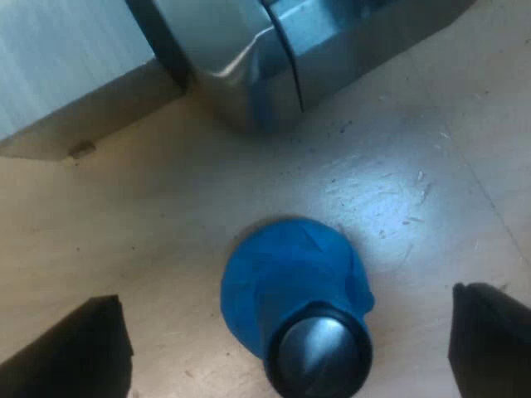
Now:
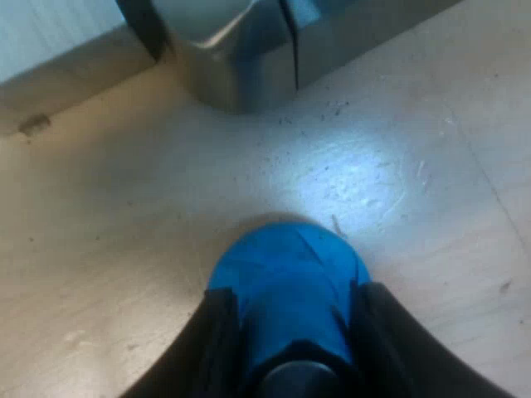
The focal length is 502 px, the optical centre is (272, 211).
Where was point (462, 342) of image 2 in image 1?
hidden
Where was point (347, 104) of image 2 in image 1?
[350, 123]
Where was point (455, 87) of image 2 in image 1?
[449, 105]
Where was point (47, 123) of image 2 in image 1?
[92, 147]
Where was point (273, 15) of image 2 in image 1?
[275, 47]
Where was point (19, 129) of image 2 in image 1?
[68, 154]
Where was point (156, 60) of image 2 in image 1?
[183, 90]
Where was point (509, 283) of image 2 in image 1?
[509, 284]
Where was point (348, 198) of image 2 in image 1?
[353, 208]
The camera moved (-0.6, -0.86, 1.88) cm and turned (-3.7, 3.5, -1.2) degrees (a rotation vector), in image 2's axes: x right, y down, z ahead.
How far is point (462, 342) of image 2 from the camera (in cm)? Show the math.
In image 1: hidden, so can't triangulate
Estimated depth ≈ 17.2 cm
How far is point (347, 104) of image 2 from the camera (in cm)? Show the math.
In image 1: (350, 123)
Lens distortion: small
Corrected for the turn = (350, 123) rotated by (3.7, -3.5, 1.2) degrees = (322, 91)
Parallax in x = 322 - 347 = -25 px
Pixels from centre = 322 - 272 = 50 px
Depth = (focal length × move right - pixels from centre × move ahead) / parallax = (502 × (-0.6) - 50 × 1.88) / (-25) = (-301.2 - 94) / (-25) = -395.2 / (-25) = 15.8 cm
